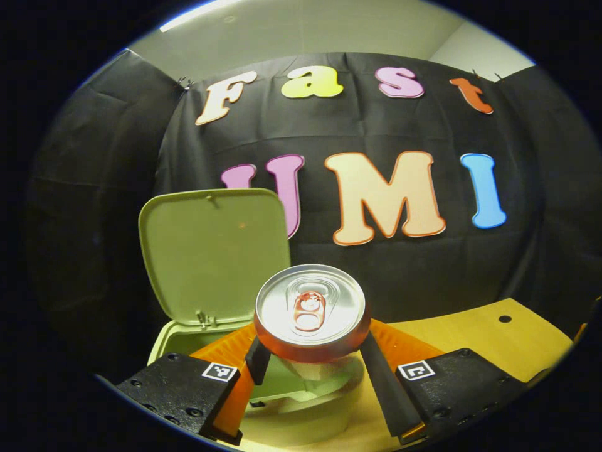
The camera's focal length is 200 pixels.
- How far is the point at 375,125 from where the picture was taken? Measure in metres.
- 0.525 metres.
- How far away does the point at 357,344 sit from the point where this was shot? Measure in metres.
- 0.091 metres.
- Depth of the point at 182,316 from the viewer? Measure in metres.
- 0.211 metres.
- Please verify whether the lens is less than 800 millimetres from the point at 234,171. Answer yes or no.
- Yes.
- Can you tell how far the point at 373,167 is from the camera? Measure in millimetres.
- 522 millimetres.
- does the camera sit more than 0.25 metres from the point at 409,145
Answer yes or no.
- Yes.
